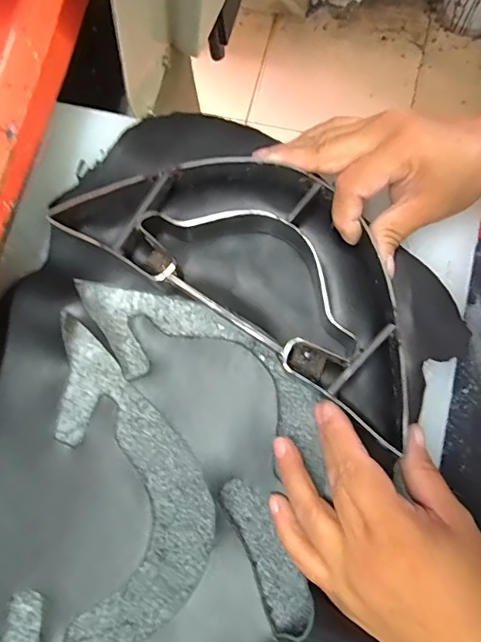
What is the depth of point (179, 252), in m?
0.295
